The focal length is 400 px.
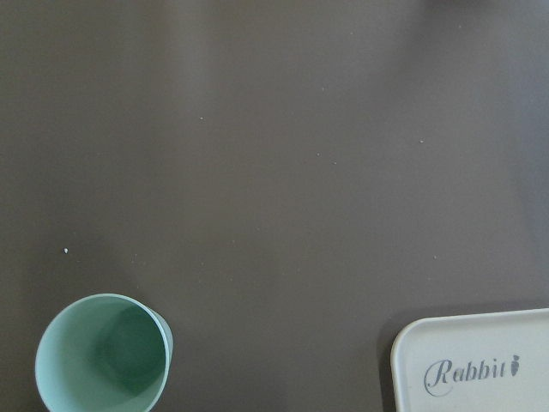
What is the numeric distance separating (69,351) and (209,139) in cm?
19.7

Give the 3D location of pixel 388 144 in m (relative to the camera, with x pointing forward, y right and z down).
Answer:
(0.372, 0.106, -0.059)

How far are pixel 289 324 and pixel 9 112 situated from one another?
299 millimetres

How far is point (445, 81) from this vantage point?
394 millimetres

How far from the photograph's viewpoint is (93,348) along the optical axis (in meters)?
0.298

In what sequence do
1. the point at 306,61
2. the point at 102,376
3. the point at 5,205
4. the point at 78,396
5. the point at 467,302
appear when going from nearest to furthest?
1. the point at 78,396
2. the point at 102,376
3. the point at 5,205
4. the point at 467,302
5. the point at 306,61

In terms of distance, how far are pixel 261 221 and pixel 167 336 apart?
4.65 inches

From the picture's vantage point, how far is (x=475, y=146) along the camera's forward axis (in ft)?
1.252

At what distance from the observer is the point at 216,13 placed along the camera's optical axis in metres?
0.384

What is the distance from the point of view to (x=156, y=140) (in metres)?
0.350

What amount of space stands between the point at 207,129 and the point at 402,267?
0.211 metres

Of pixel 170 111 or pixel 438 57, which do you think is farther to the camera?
pixel 438 57

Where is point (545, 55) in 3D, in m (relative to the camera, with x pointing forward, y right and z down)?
(0.414, 0.282, -0.160)

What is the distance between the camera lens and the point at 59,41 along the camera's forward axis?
0.361 meters

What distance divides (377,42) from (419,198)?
0.162 metres

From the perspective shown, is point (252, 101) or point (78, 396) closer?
point (78, 396)

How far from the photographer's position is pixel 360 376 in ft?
1.059

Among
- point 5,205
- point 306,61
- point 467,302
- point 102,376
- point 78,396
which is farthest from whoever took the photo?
point 306,61

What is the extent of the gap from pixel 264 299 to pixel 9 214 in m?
0.219

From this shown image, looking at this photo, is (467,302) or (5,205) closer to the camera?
(5,205)

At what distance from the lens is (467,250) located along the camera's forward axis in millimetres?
357

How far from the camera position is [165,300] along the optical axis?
1.053 feet

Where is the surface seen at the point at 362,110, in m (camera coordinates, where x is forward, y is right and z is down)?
(0.377, 0.083, -0.093)
